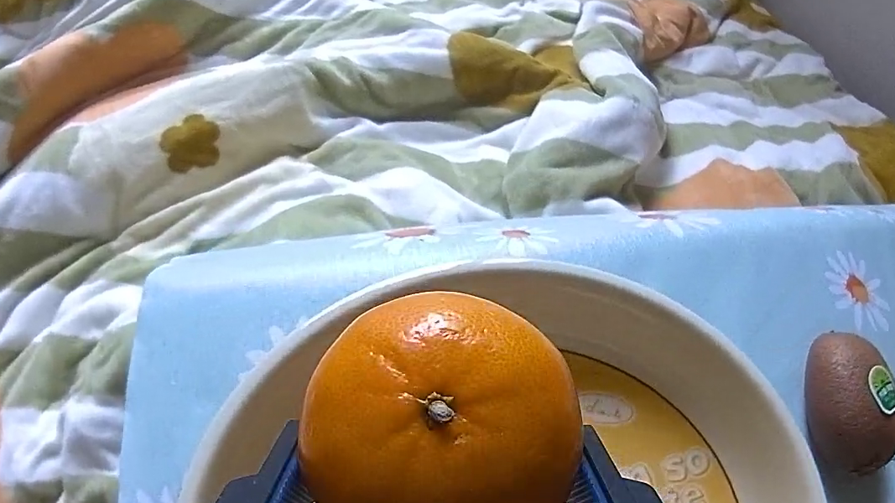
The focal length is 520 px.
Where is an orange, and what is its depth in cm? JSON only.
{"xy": [438, 440], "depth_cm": 8.1}
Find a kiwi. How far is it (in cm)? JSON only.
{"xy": [853, 402], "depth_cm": 15.2}
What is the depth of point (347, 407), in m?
0.086
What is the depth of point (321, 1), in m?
0.621
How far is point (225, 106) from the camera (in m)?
0.483
